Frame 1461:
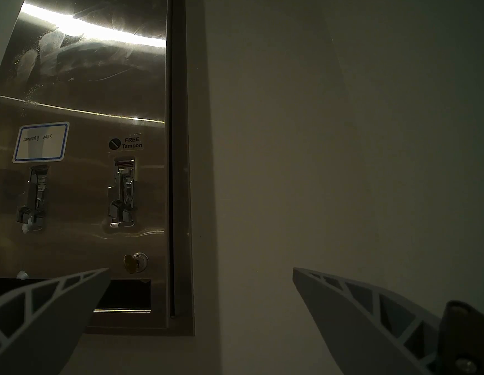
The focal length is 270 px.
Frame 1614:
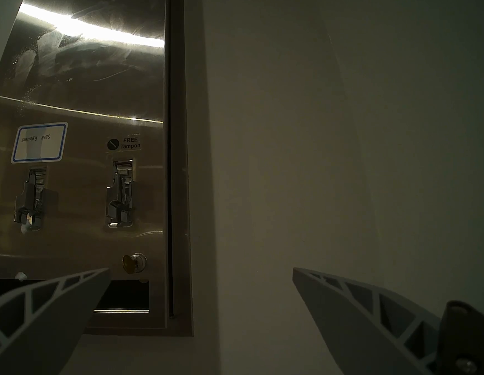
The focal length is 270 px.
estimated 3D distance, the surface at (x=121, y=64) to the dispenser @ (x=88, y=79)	5.3 cm
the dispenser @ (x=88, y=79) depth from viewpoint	35.5 cm
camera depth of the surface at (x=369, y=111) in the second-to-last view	42.1 cm
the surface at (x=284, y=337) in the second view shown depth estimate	32.2 cm
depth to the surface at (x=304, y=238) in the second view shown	36.1 cm
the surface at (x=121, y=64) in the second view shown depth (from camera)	36.3 cm
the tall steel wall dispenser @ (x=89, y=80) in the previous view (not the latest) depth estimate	35.5 cm
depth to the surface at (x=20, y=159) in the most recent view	31.7 cm
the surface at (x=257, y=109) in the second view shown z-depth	41.5 cm
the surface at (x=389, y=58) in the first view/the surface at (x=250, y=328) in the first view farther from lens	the surface at (x=389, y=58) in the first view
